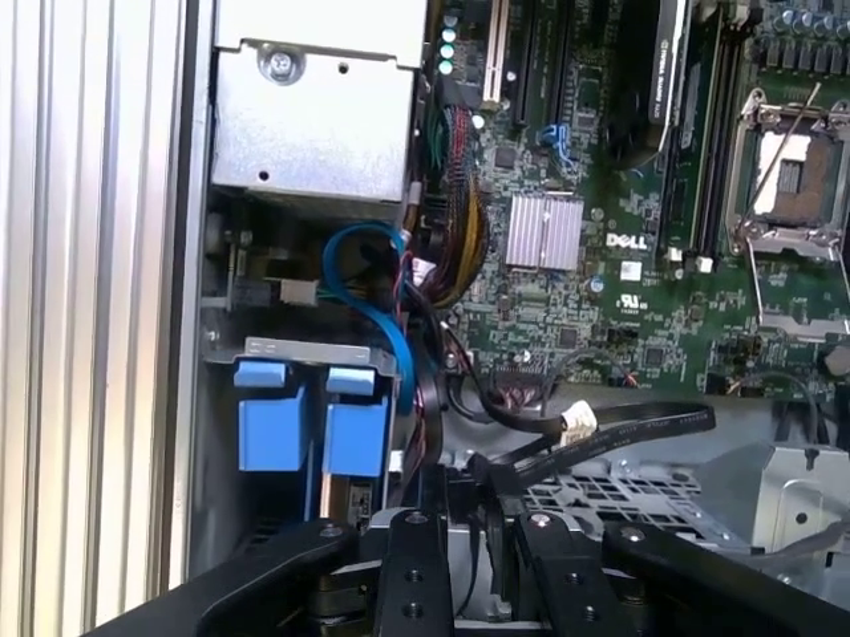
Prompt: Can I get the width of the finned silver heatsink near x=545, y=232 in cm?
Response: 4 cm

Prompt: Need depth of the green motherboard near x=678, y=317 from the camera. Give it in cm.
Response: 33 cm

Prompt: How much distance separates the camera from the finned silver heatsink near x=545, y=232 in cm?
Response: 31 cm

